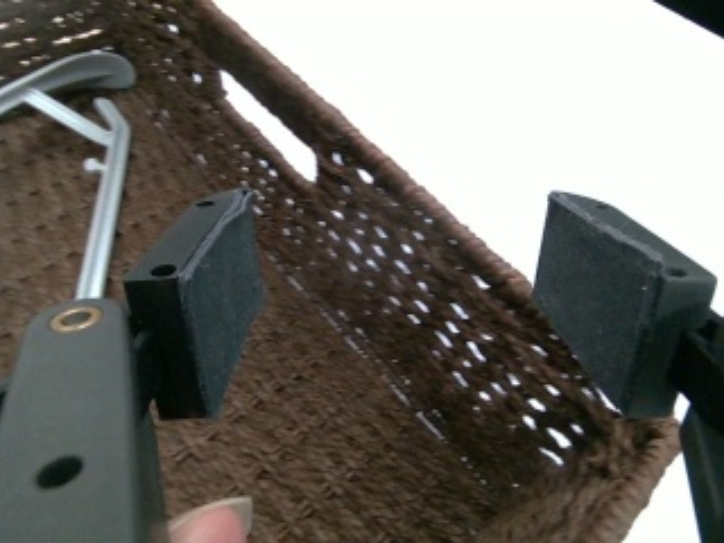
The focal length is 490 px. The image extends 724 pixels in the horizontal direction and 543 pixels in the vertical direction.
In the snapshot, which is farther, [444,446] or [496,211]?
[496,211]

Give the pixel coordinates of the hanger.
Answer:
(107, 193)

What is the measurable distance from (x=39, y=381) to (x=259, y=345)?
7.39 inches

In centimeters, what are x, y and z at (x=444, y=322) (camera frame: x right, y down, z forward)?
(3.1, 1.9, 18.5)

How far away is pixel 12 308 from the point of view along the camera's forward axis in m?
0.244

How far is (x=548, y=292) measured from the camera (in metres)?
0.115

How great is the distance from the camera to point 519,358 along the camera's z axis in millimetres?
161

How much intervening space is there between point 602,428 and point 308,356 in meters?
0.146

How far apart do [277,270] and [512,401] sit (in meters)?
0.152

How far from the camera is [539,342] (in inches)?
5.90

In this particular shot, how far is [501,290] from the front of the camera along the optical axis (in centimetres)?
15.2

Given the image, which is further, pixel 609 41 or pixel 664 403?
pixel 609 41

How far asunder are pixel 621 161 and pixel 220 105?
30.3 centimetres

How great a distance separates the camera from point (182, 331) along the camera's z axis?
0.264 ft

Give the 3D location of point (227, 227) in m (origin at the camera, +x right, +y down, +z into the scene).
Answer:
(-0.026, -0.009, 0.097)

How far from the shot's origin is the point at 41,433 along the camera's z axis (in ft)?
0.185

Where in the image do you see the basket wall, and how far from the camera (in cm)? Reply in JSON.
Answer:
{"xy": [401, 213], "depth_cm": 17.5}

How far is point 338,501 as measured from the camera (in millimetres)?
214
